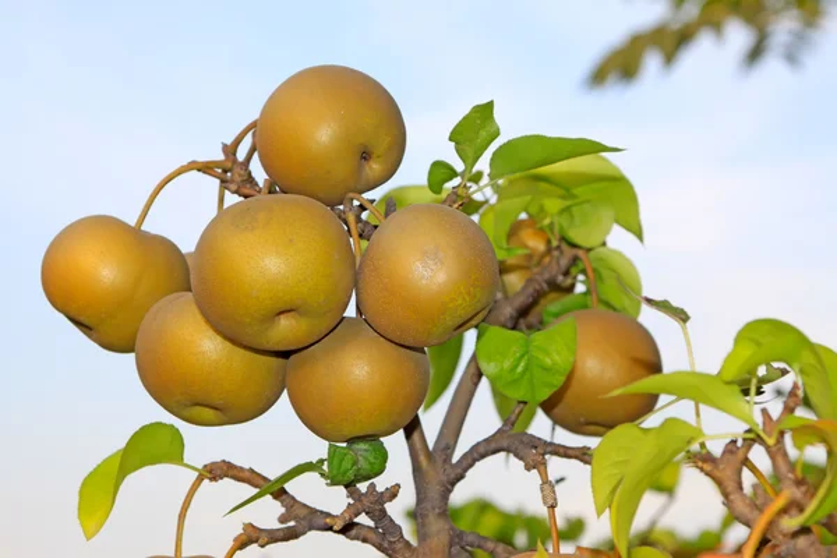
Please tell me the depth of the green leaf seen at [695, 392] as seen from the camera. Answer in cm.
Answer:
69.7 centimeters
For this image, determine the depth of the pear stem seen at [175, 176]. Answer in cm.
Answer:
89.4 centimeters
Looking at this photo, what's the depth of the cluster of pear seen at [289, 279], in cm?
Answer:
76.3 centimeters
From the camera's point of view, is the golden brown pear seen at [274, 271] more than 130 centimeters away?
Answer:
No
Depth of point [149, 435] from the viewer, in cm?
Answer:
84.5 centimeters
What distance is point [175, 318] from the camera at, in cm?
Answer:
82.1 centimeters
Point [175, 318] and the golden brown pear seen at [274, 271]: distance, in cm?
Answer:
8.9 centimeters
